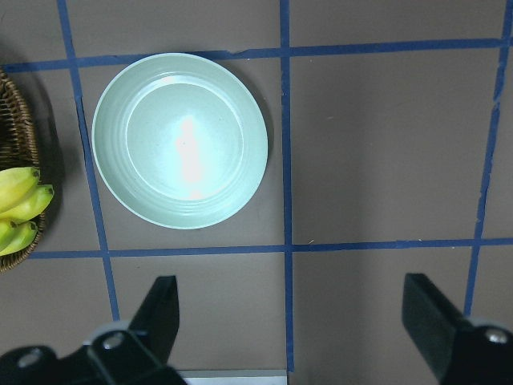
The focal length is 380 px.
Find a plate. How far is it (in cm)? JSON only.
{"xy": [179, 138], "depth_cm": 43.5}
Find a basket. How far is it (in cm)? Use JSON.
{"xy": [18, 143], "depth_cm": 43.5}
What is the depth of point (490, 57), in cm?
40.8
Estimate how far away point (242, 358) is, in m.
0.532
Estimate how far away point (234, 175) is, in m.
0.442
